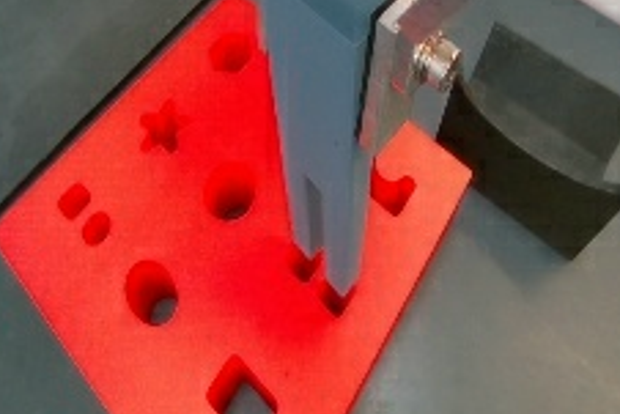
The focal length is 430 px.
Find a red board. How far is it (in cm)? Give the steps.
Pixel: (174, 193)
Edges: (101, 117), (363, 379)
Apparent size = √((363 − 101)² + (379 − 117)²) = 371 px
Real size ≈ 22.5 cm
Depth = focal length × real size / apparent size = 430 × 22.5 / 371 = 26.1 cm
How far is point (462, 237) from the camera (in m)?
0.323
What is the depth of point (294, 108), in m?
0.150
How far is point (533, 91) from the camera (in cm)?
36.1
